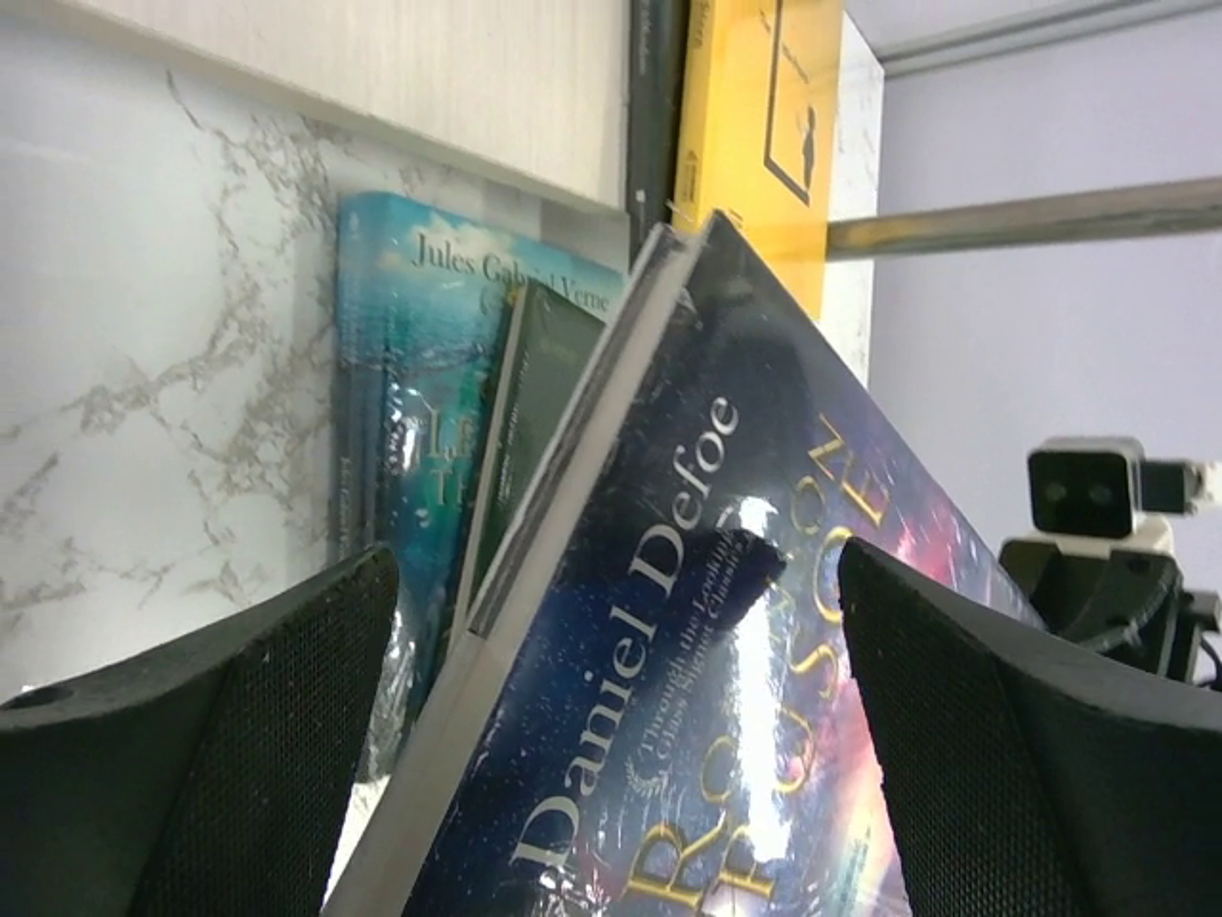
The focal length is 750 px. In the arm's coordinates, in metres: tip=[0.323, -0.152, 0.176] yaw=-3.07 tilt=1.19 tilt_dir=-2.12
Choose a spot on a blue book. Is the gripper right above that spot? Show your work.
Blue book: pixel (638, 744)
Going straight down, the gripper lands at: (612, 555)
Error right in the image ≈ -0.019 m (measured in the arm's xy plane; from this camera angle, the point appears right of the landing spot)
Error up in the image ≈ -0.028 m
Image right, in the arm's axes = (cos(yaw), sin(yaw)) = (cos(-3.07), sin(-3.07)) = (-0.997, -0.072)
Image up, in the arm's axes = (-sin(yaw), cos(yaw)) = (0.072, -0.997)
Move = error right · image right + error up · image up = -0.019 · (-0.997, -0.072) + (-0.028) · (0.072, -0.997) = (0.017, 0.029) m
New position = tip + move = (0.323, -0.152) + (0.017, 0.029) = (0.340, -0.123) m
Distance to move = √(0.017² + 0.029²) = 0.034 m
Lined up (within 0.02 m)? 0.034 ≥ 0.02, so no
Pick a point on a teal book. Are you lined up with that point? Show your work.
Teal book: pixel (430, 276)
Going straight down, the gripper lands at: (612, 555)
Error right in the image ≈ 0.071 m (measured in the arm's xy plane; from this camera angle, the point appears left of the landing spot)
Error up in the image ≈ 0.085 m
Image right, in the arm's axes = (cos(yaw), sin(yaw)) = (cos(-3.07), sin(-3.07)) = (-0.997, -0.072)
Image up, in the arm's axes = (-sin(yaw), cos(yaw)) = (0.072, -0.997)
Move = error right · image right + error up · image up = 0.071 · (-0.997, -0.072) + 0.085 · (0.072, -0.997) = (-0.065, -0.090) m
New position = tip + move = (0.323, -0.152) + (-0.065, -0.090) = (0.258, -0.242) m
Distance to move = √((-0.065)² + (-0.090)²) = 0.111 m
Lined up (within 0.02 m)? 0.111 ≥ 0.02, so no
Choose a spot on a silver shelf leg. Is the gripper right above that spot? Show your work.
Silver shelf leg: pixel (1177, 209)
Going straight down, the gripper lands at: (612, 555)
Error right in the image ≈ 0.318 m
Error up in the image ≈ 0.131 m
Image right, in the arm's axes = (cos(yaw), sin(yaw)) = (cos(-3.07), sin(-3.07)) = (-0.997, -0.072)
Image up, in the arm's axes = (-sin(yaw), cos(yaw)) = (0.072, -0.997)
Move = error right · image right + error up · image up = 0.318 · (-0.997, -0.072) + 0.131 · (0.072, -0.997) = (-0.308, -0.154) m
New position = tip + move = (0.323, -0.152) + (-0.308, -0.154) = (0.015, -0.306) m
Distance to move = √((-0.308)² + (-0.154)²) = 0.344 m
Lined up (within 0.02 m)? 0.344 ≥ 0.02, so no
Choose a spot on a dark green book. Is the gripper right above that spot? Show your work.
Dark green book: pixel (554, 333)
Going straight down, the gripper lands at: (612, 555)
Error right in the image ≈ 0.127 m (measured in the arm's xy plane; from this camera angle, the point appears left of the landing spot)
Error up in the image ≈ 0.069 m
Image right, in the arm's axes = (cos(yaw), sin(yaw)) = (cos(-3.07), sin(-3.07)) = (-0.997, -0.072)
Image up, in the arm's axes = (-sin(yaw), cos(yaw)) = (0.072, -0.997)
Move = error right · image right + error up · image up = 0.127 · (-0.997, -0.072) + 0.069 · (0.072, -0.997) = (-0.122, -0.078) m
New position = tip + move = (0.323, -0.152) + (-0.122, -0.078) = (0.201, -0.230) m
Distance to move = √((-0.122)² + (-0.078)²) = 0.145 m
Lined up (within 0.02 m)? 0.145 ≥ 0.02, so no
